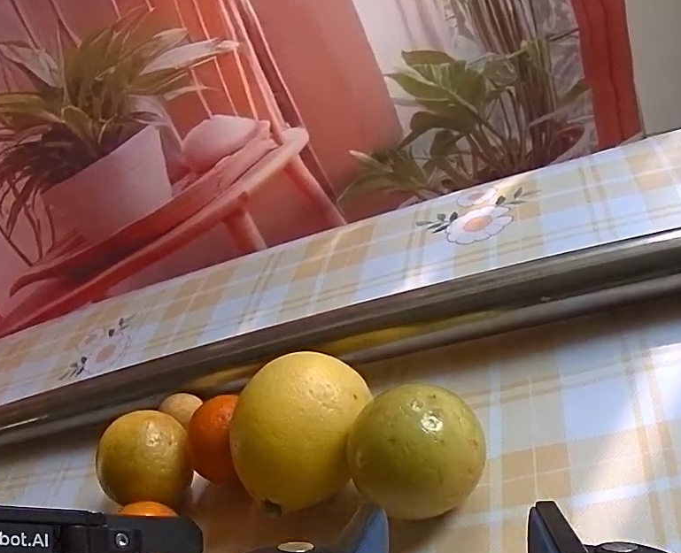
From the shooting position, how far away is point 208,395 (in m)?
0.32

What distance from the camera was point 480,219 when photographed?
1.227ft

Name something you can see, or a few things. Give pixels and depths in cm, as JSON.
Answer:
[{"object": "greenish fruit", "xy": [416, 453], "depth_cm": 20.4}]

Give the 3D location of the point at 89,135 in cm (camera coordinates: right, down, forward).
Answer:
(-26.5, -15.1, 65.1)

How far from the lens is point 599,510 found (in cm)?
19.5

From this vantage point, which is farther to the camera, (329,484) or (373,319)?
(373,319)

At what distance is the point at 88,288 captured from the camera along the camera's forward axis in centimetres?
71.3

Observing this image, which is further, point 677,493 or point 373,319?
point 373,319

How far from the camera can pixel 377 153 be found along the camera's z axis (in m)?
0.80

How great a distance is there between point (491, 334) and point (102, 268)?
0.55m

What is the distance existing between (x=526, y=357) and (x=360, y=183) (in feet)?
1.85

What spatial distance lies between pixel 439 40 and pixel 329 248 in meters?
0.45

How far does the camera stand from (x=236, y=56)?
0.69 metres

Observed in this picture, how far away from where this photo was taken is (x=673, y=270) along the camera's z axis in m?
0.24

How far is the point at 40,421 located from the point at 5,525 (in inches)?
8.32

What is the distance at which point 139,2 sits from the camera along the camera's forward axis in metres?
0.62

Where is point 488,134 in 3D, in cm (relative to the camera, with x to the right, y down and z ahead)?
(18.6, -18.7, 83.5)

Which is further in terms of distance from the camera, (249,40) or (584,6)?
(584,6)
